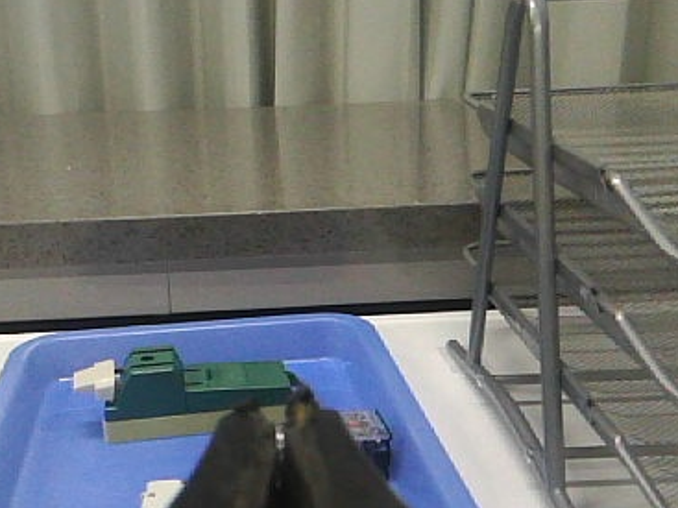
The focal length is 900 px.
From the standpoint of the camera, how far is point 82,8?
126.9 centimetres

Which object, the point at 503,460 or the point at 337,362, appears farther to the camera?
the point at 337,362

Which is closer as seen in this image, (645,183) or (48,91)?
(645,183)

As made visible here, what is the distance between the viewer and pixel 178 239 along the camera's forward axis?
73.8 cm

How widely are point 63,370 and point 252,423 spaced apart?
22.25 inches

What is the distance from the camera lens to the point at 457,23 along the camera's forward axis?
4.283 ft

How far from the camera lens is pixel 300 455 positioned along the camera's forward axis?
0.10 m

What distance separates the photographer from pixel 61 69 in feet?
4.16

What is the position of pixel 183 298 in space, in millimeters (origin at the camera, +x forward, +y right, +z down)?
(760, -132, 38)

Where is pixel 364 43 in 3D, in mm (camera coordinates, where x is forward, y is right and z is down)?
(1299, 36, -300)

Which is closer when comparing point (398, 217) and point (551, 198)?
point (551, 198)

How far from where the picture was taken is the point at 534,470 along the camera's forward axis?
1.698 feet

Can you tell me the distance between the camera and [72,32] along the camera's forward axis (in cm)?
126.7

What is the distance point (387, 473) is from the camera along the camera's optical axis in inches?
20.31

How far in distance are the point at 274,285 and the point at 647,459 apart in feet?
1.11

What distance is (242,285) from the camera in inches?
29.99

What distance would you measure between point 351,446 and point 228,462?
0.58 inches

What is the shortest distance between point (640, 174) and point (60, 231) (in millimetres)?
438

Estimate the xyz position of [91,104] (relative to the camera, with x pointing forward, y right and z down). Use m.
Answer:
(1.315, -0.364, -0.220)

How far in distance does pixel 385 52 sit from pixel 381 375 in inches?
31.68

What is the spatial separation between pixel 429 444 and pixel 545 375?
77 millimetres

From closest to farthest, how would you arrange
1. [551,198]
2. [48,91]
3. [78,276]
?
[551,198] → [78,276] → [48,91]

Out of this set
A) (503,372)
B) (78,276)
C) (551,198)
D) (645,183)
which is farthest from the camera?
(78,276)
